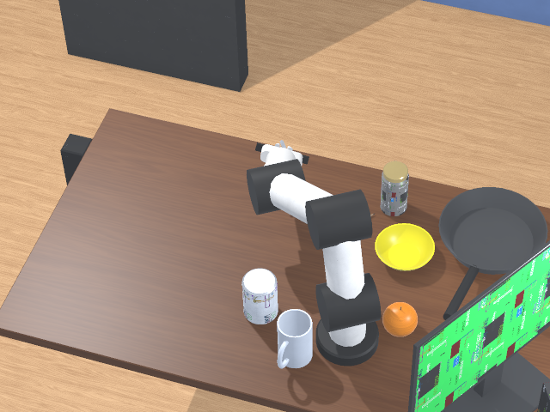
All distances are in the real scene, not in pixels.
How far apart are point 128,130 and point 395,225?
0.706 m

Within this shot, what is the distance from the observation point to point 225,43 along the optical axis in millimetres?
4755

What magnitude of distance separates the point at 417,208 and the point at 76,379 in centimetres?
123.7

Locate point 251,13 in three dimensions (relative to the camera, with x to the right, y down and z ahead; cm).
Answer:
(-8.0, -65.3, 514.8)

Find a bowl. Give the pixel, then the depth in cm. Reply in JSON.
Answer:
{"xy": [405, 246], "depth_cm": 339.4}

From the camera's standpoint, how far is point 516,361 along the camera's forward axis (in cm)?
318.2

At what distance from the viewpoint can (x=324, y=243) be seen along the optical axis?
3.000m

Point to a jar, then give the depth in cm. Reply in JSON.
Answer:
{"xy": [394, 189], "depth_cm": 337.7}

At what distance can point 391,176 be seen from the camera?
11.023 feet

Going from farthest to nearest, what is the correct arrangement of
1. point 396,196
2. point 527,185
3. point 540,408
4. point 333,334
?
point 527,185, point 396,196, point 333,334, point 540,408

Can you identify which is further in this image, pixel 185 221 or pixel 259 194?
pixel 185 221

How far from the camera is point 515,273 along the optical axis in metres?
2.828

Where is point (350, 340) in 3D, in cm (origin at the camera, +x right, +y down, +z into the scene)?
(15.7, 28.0, 316.9)

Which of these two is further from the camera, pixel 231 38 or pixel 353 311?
pixel 231 38

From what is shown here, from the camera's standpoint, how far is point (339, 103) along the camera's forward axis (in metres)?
4.866

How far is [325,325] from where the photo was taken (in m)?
3.136

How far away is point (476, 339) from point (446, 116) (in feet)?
6.596

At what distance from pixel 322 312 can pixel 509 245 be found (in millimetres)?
512

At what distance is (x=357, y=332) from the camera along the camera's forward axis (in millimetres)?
3157
